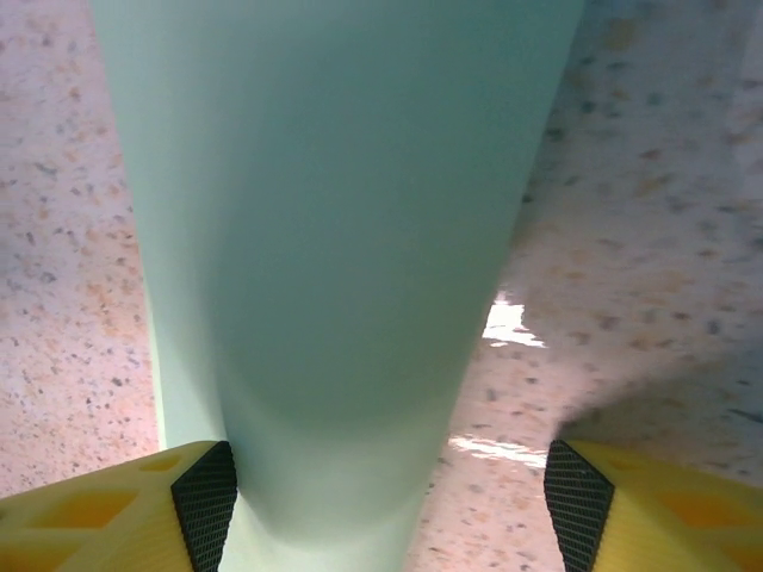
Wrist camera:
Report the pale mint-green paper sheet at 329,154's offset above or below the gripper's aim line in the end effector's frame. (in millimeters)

60 up

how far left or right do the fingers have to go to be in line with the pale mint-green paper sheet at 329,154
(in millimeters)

9 left

